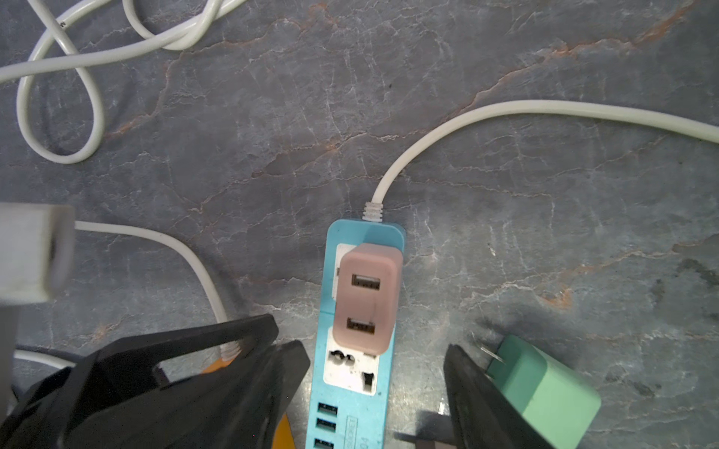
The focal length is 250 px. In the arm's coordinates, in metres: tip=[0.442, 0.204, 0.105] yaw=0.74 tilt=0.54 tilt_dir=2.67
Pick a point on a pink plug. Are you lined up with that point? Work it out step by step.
Pink plug: at (367, 299)
Spot straight below the gripper: (367, 342)
Gap right in the picture ~ 0.001 m
Gap up in the picture ~ 0.017 m
Picture right, in the arm's axes = (cos(yaw), sin(yaw)) = (cos(0.74), sin(0.74)) = (0.738, 0.674)
Picture up, in the arm's axes = (-sin(yaw), cos(yaw)) = (-0.674, 0.738)
Move = gap right * picture right + gap up * picture up = 0.001 * (0.738, 0.674) + 0.017 * (-0.674, 0.738) = (-0.011, 0.013) m
New position = tip + move = (0.442, 0.204) + (-0.011, 0.013) = (0.431, 0.217) m
Distance to move = sqrt((-0.011)**2 + 0.013**2) = 0.017 m
Lined up (within 0.02 m)? 0.017 < 0.02, so yes
